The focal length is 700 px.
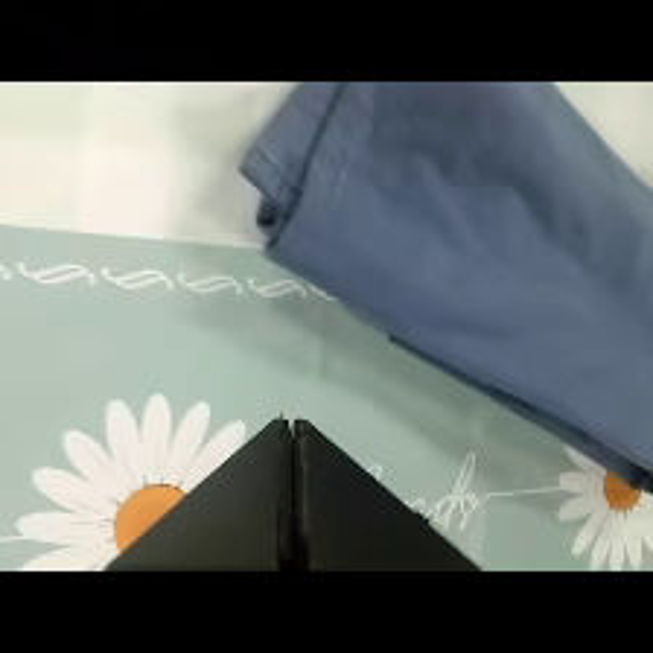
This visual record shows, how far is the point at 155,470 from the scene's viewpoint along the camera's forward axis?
12.52 inches

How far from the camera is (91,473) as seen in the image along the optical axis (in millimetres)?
305

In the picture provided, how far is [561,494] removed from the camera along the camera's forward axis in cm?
43.2

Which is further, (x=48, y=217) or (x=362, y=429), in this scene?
(x=362, y=429)

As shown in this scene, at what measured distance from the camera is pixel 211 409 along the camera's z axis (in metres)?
0.330

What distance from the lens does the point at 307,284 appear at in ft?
1.154

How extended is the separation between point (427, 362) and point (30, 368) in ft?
0.667

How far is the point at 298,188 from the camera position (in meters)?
0.344

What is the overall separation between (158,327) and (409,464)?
156mm

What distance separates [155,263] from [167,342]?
3.6 cm

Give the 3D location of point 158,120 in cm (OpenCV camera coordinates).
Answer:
(-6.5, -9.8, 31.5)

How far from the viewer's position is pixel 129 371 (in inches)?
12.30

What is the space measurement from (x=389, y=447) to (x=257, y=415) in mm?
79

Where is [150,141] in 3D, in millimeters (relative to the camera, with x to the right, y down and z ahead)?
(-69, -88, 314)

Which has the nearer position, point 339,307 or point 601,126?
point 339,307

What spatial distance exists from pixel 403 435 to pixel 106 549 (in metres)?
0.163

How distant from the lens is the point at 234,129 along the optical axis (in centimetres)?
33.1

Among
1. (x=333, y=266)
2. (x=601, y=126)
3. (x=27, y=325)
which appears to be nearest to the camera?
(x=27, y=325)

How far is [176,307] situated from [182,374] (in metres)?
0.031

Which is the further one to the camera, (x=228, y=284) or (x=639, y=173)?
(x=639, y=173)

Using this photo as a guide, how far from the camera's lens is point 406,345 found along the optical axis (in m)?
0.378

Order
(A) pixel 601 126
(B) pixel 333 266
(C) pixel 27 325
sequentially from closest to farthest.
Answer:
(C) pixel 27 325
(B) pixel 333 266
(A) pixel 601 126

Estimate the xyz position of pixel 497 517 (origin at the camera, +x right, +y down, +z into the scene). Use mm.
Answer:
(112, 105, 409)
